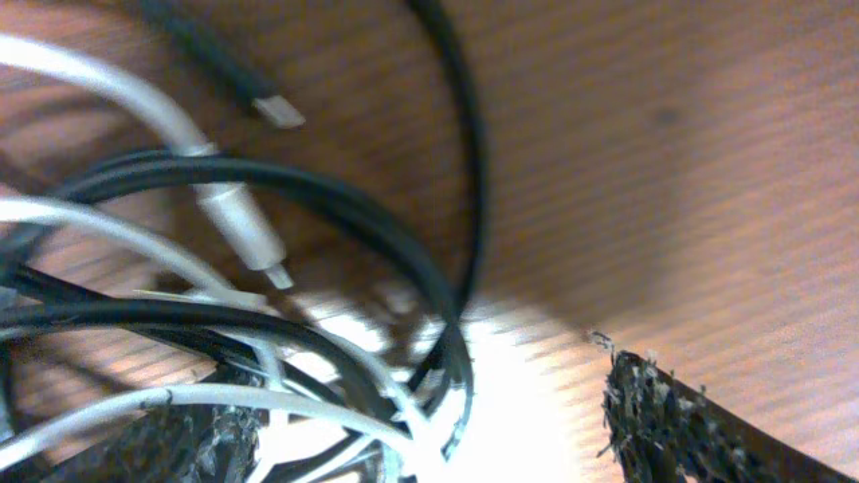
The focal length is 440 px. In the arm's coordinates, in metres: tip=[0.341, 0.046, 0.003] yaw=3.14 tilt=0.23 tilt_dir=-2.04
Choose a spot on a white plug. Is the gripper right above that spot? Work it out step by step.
White plug: at (242, 235)
Going straight down, the gripper lands at: (419, 367)
Error right in the picture ≈ -0.040 m
Error up in the picture ≈ 0.035 m
Picture right, in the arm's axes = (cos(yaw), sin(yaw)) = (cos(3.14), sin(3.14)) = (-1.000, 0.002)
Picture up, in the arm's axes = (-sin(yaw), cos(yaw)) = (-0.002, -1.000)
Move = error right × picture right + error up × picture up = -0.040 × (-1.000, 0.002) + 0.035 × (-0.002, -1.000) = (0.040, -0.035) m
Goal = tip + move = (0.341, 0.046) + (0.040, -0.035) = (0.381, 0.011) m
Length of the move = √(0.040² + (-0.035)²) = 0.053 m
Lined up (within 0.02 m)? 0.053 ≥ 0.02, so no
